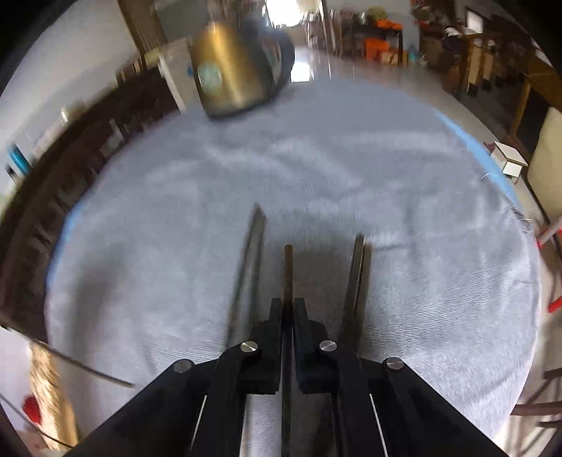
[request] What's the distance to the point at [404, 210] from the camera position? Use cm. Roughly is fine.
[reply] 17
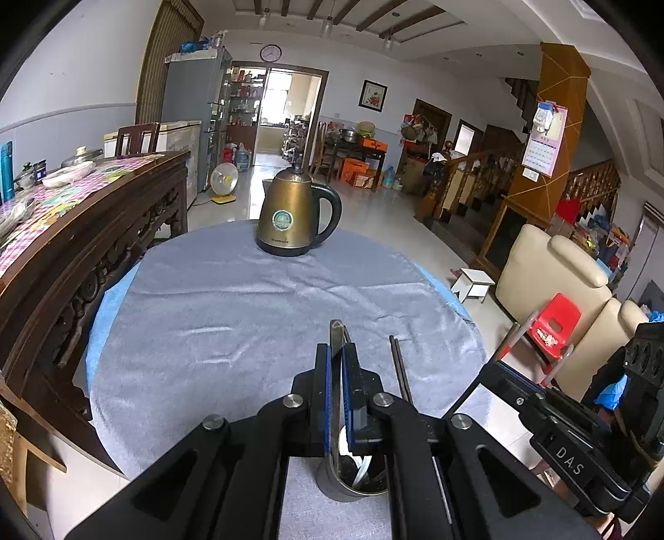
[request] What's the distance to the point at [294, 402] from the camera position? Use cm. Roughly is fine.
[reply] 8
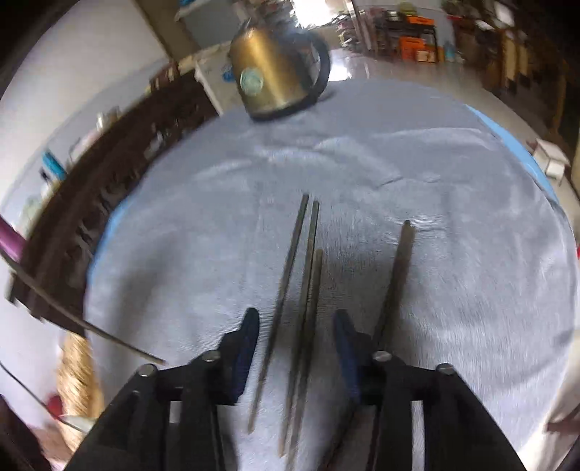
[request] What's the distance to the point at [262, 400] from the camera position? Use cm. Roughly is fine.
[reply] 15
